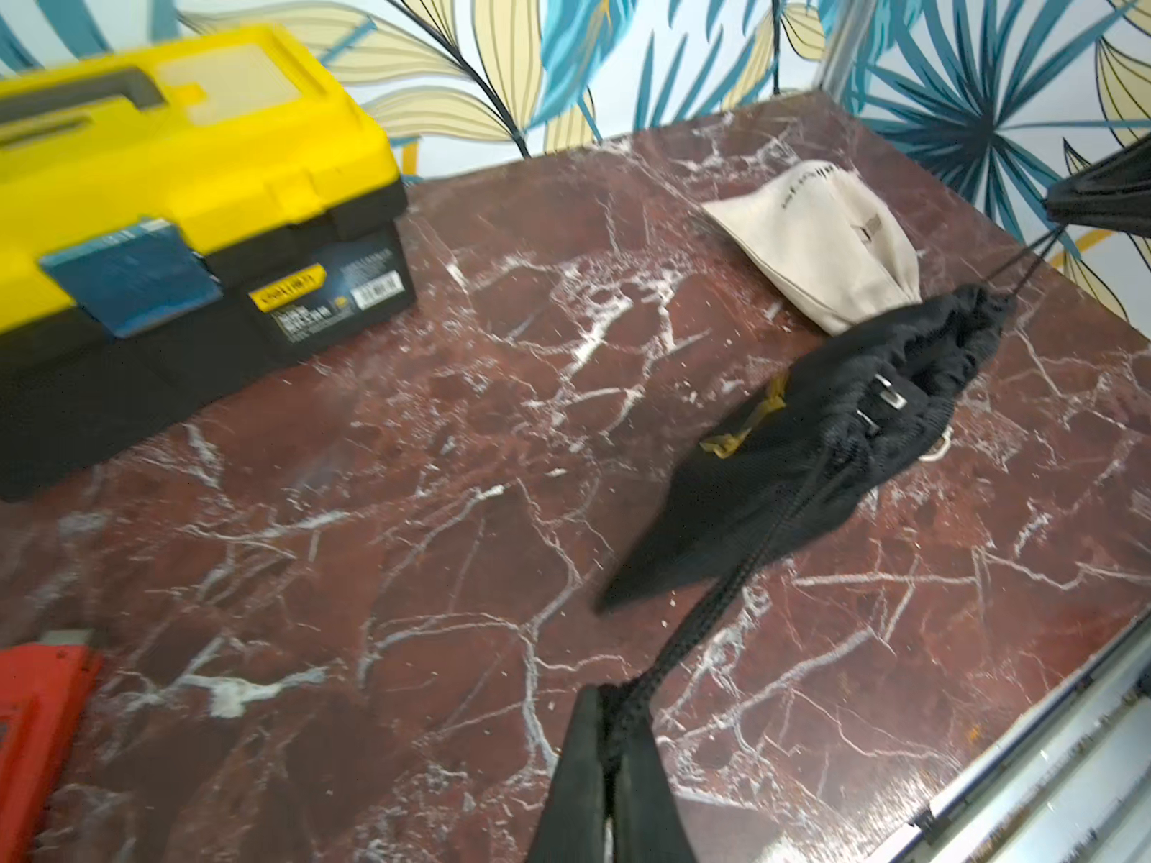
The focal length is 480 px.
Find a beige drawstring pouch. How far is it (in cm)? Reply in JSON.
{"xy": [821, 235], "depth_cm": 46.5}
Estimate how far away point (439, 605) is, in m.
0.338
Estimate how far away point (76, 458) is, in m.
0.357
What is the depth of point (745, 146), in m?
0.669
